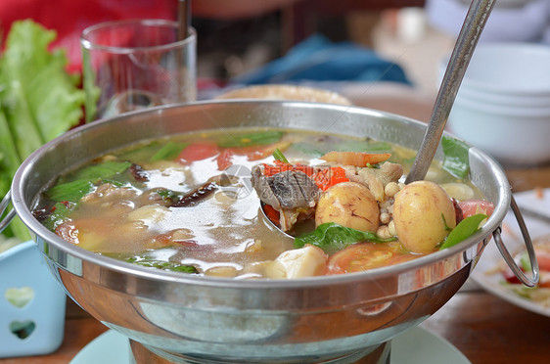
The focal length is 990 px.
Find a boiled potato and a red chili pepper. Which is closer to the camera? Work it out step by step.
Boiled potato: at (423, 216), depth ≈ 42.6 cm
Red chili pepper: at (316, 174), depth ≈ 48.9 cm
Compare the depths: 42.6 < 48.9
Answer: boiled potato
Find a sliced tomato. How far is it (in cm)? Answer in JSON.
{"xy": [367, 257], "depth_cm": 43.4}
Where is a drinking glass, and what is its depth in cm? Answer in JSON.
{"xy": [136, 66], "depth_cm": 67.5}
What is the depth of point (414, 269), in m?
0.383
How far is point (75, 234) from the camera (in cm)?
46.4
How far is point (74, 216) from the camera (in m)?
0.481
